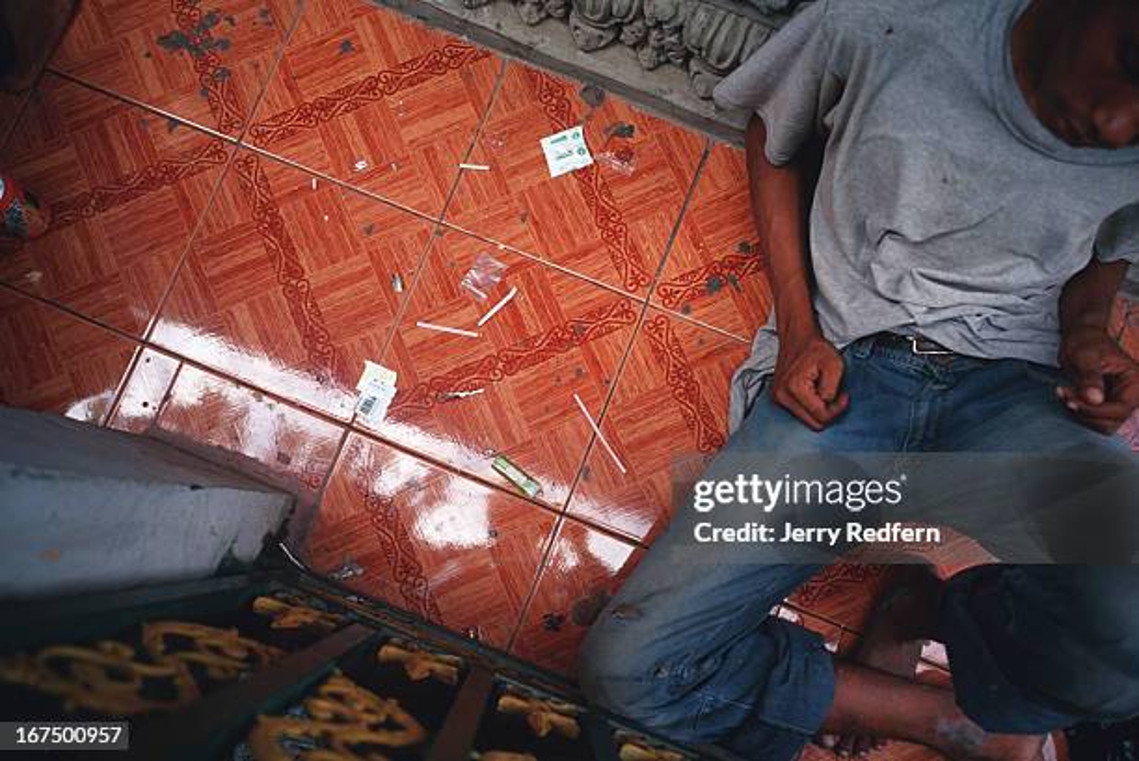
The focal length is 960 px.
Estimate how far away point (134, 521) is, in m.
0.857
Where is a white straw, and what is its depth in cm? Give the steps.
Location: (600, 434)
Edges: (574, 395), (624, 473)
Size in pixels = sqrt((624 - 574)^2 + (473 - 395)^2) = 93 px
Actual size ≈ 12.5 cm
Distance from the camera = focal length * actual size / size in pixels = 960 * 12.5 / 93 = 129.0 cm
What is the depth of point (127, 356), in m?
1.303
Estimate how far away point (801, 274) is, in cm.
108.8
